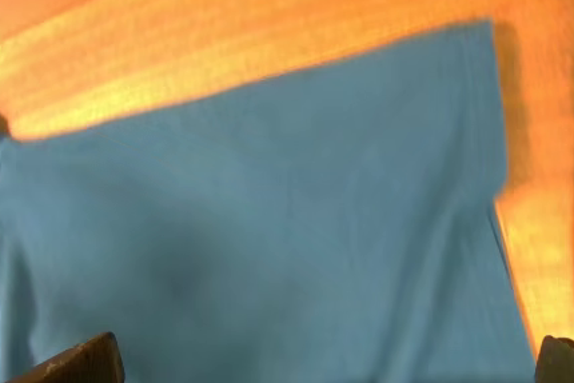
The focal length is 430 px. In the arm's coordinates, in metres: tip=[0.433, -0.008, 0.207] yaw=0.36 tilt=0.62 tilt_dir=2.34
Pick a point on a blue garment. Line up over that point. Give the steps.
Blue garment: at (252, 227)
Going straight down, the gripper lands at: (424, 289)
Gap right in the image ≈ -0.134 m
Gap up in the image ≈ 0.045 m
Image right, in the arm's axes = (cos(yaw), sin(yaw)) = (cos(0.36), sin(0.36)) = (0.936, 0.352)
Image up, in the arm's axes = (-sin(yaw), cos(yaw)) = (-0.352, 0.936)
Move = gap right · image right + gap up · image up = -0.134 · (0.936, 0.352) + 0.045 · (-0.352, 0.936) = (-0.141, -0.005) m
Goal = tip + move = (0.433, -0.008) + (-0.141, -0.005) = (0.292, -0.013) m
Length of the move = √((-0.141)² + (-0.005)²) = 0.141 m
Lined up before moving (within 0.02 m)? 0.141 ≥ 0.02, so no
